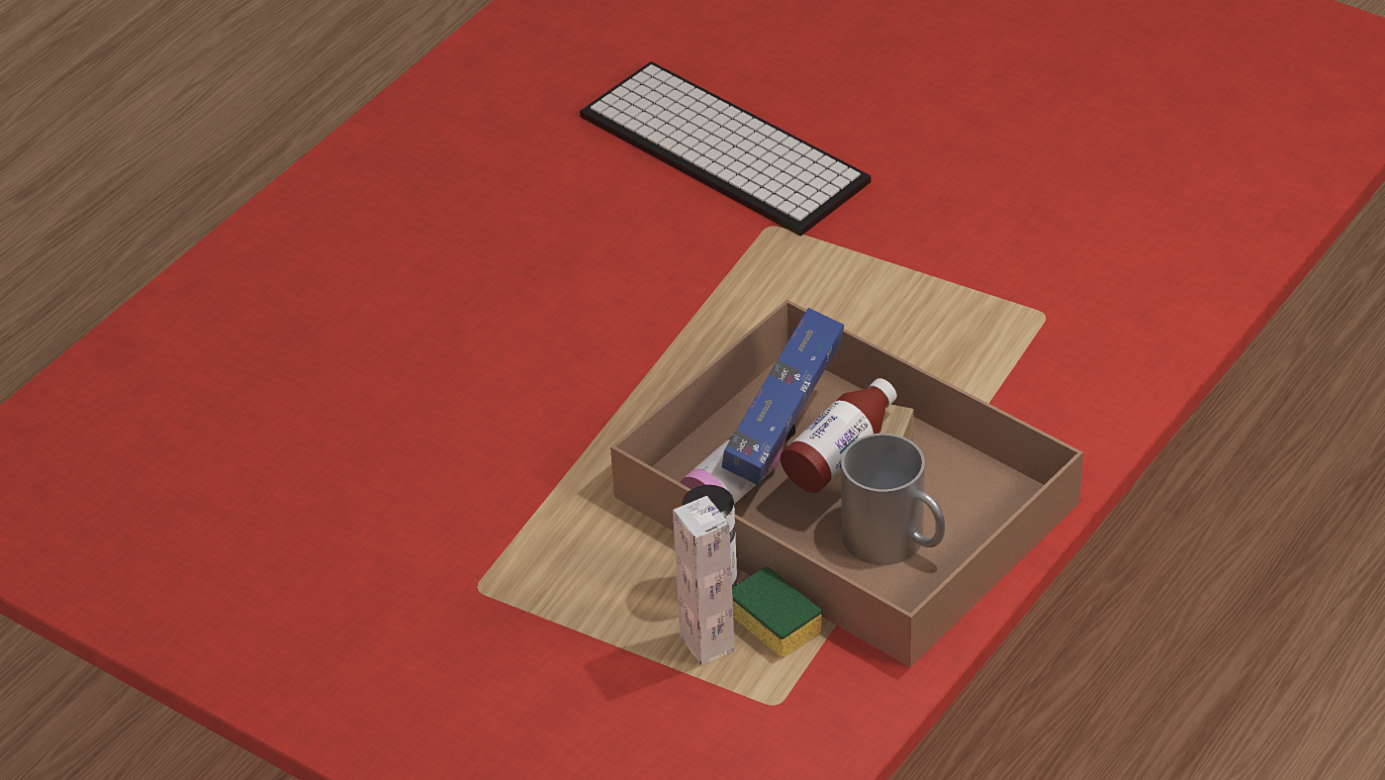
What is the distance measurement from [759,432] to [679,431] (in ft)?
0.483

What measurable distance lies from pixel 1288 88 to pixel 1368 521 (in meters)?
0.743

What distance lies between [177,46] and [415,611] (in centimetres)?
218.7

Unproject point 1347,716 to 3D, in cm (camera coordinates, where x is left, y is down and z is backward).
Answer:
(-85.0, 42.3, -406.2)

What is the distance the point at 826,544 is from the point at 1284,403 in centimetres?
138.4

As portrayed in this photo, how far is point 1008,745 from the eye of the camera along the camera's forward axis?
13.275ft

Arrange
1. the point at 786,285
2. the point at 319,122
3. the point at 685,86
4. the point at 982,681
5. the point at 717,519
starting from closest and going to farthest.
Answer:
the point at 717,519 → the point at 786,285 → the point at 685,86 → the point at 982,681 → the point at 319,122

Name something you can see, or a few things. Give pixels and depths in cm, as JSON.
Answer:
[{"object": "keyboard", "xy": [726, 147], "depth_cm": 378.9}]

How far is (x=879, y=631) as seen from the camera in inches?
125.45

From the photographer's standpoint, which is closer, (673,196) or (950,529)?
(950,529)

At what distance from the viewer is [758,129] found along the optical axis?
12.524 feet

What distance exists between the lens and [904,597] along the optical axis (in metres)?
3.255

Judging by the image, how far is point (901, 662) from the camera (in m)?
3.192

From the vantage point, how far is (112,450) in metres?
3.465

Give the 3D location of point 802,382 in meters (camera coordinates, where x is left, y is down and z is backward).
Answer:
(-0.117, -0.008, -3.335)

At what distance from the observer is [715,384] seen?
135.55 inches

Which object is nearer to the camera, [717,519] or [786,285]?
[717,519]

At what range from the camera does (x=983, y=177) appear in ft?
12.325
